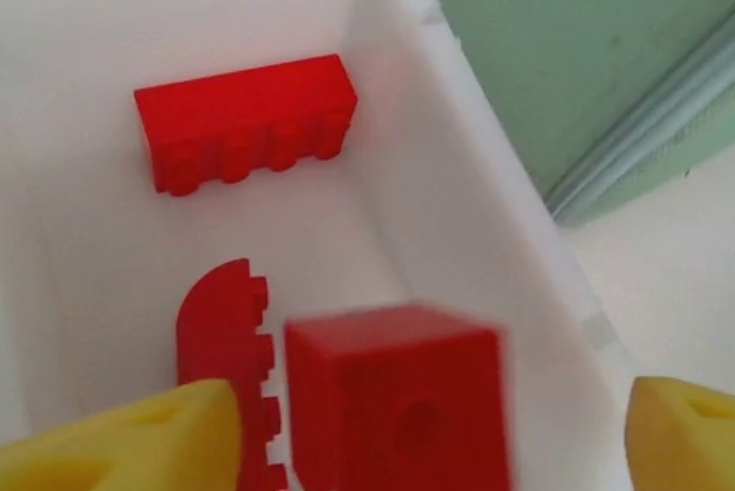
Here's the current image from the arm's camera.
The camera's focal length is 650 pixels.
Input: When adding a border on one side to centre the long red studded brick at pixel <243, 122>, which side gets the border, left or right?
(A) right (B) left
Output: B
Input: For someone standing in front of the camera and facing it, is the long red studded brick at pixel <243, 122> to their right or left?
(A) left (B) right
Output: B
